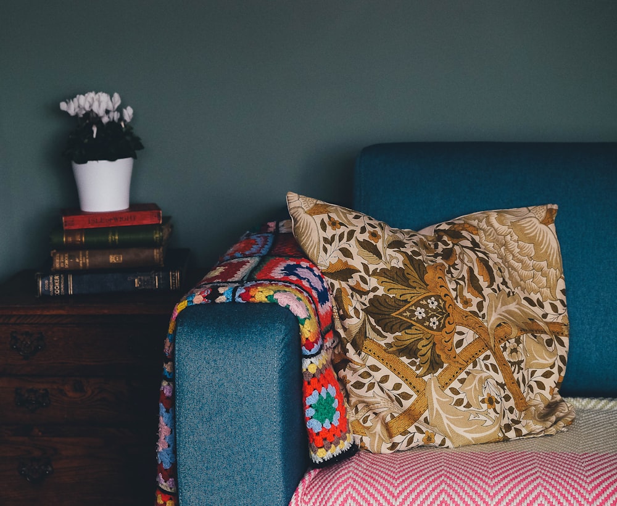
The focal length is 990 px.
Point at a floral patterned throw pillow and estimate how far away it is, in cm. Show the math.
Pixel: (445, 323)
Endpoints: (287, 197), (573, 417)
Apparent size = √((573 − 287)² + (417 − 197)²) = 361 px
Actual size ≈ 58.5 cm
Distance from the camera = focal length × actual size / apparent size = 990 × 58.5 / 361 = 160.4 cm
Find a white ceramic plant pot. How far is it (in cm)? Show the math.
Pixel: (103, 184)
Endpoints: (78, 192), (131, 174)
Apparent size = √((131 − 78)² + (192 − 174)²) = 56 px
Actual size ≈ 11.1 cm
Distance from the camera = focal length × actual size / apparent size = 990 × 11.1 / 56 = 196.2 cm
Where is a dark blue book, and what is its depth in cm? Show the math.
Pixel: (115, 277)
Endpoints: (36, 286), (186, 270)
Apparent size = √((186 − 36)² + (286 − 270)²) = 151 px
Actual size ≈ 28.4 cm
Distance from the camera = focal length × actual size / apparent size = 990 × 28.4 / 151 = 186.2 cm
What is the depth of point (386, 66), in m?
2.027
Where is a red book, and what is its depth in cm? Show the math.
Pixel: (112, 217)
Endpoints: (63, 221), (161, 213)
Apparent size = √((161 − 63)² + (221 − 213)²) = 98 px
Actual size ≈ 19.1 cm
Distance from the camera = focal length × actual size / apparent size = 990 × 19.1 / 98 = 192.9 cm
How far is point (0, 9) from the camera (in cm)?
204.1
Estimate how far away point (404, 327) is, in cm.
158.1
